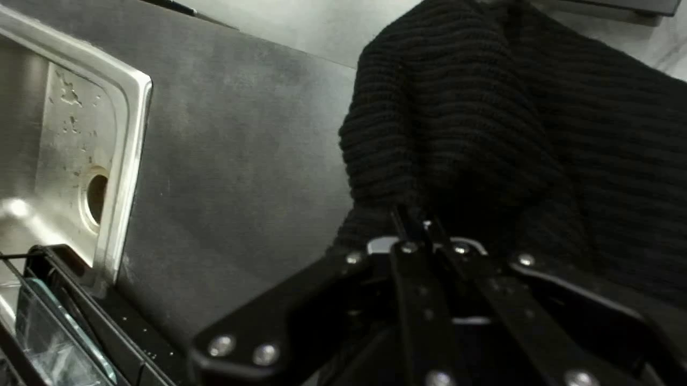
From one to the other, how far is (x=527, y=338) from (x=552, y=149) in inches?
4.64

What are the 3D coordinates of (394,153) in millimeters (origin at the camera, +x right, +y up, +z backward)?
(21, 16, -162)

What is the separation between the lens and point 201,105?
1.092ft

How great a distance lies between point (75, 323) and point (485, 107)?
15.37 inches

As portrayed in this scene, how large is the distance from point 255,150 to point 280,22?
3.641 ft

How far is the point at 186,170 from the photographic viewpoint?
34.9cm

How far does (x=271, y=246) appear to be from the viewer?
30.3 cm

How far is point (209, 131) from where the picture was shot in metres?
0.330

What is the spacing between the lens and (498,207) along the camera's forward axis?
0.171 m

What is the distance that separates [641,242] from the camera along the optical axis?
163 millimetres

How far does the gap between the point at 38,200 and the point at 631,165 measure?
92.1 cm

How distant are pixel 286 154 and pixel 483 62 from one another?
0.158 meters

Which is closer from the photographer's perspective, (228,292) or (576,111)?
(576,111)

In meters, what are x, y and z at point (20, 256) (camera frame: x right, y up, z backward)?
(-0.313, -0.062, -0.381)

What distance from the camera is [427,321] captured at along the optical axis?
8.7 centimetres

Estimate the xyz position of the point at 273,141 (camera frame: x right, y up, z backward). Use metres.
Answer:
(-0.053, 0.038, -0.295)

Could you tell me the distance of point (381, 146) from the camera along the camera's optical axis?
0.165 m

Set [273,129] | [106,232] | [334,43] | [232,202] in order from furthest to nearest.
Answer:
[334,43] > [106,232] > [232,202] > [273,129]

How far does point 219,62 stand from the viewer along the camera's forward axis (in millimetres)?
318

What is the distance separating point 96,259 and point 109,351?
129mm

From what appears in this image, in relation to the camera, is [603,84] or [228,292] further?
[228,292]

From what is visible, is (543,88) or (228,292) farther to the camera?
(228,292)

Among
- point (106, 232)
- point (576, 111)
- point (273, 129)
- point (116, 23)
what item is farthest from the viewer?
point (106, 232)
